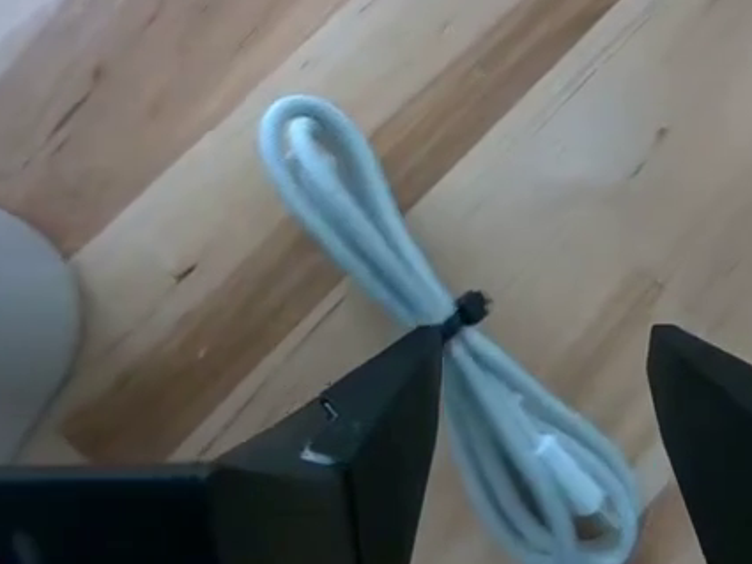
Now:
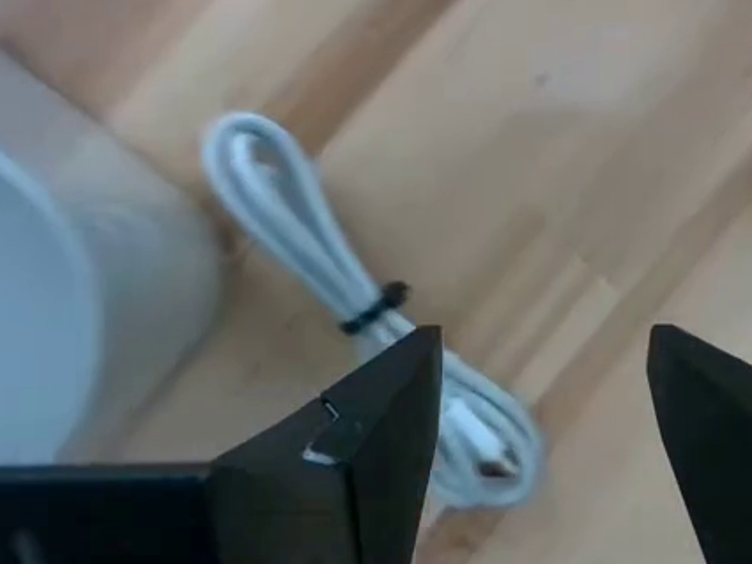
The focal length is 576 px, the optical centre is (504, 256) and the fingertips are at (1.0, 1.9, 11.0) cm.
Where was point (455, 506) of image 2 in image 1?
out of view
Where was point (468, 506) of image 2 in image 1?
out of view
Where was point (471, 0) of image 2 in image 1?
[594, 40]
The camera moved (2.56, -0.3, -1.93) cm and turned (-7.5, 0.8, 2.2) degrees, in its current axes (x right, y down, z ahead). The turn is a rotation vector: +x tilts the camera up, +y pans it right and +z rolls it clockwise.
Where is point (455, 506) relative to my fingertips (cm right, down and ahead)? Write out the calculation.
Same point in image 1: out of view, so can't triangulate
Depth ≈ 15.0 cm
Right of the camera = (x − centre x) × depth / focal length = (455 − 504) × 15.0 / 576 = -1.3 cm
Down from the camera = (y − centre y) × depth / focal length = (506 − 256) × 15.0 / 576 = 6.5 cm
From the fingertips = (right, down, depth) − fingertips = (-1.3, 6.5, 15.0) − (1.0, 1.9, 11.0) = (-2.3, 4.6, 4.0) cm
Between the fingers? no
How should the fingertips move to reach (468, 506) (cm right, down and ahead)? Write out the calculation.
Same point in image 1: out of view, so can't triangulate
Depth ≈ 14.8 cm
Right of the camera = (x − centre x) × depth / focal length = (468 − 504) × 14.8 / 576 = -0.9 cm
Down from the camera = (y − centre y) × depth / focal length = (506 − 256) × 14.8 / 576 = 6.4 cm
From the fingertips = (right, down, depth) − fingertips = (-0.9, 6.4, 14.8) − (1.0, 1.9, 11.0) = (-1.9, 4.5, 3.8) cm
Between the fingers? no
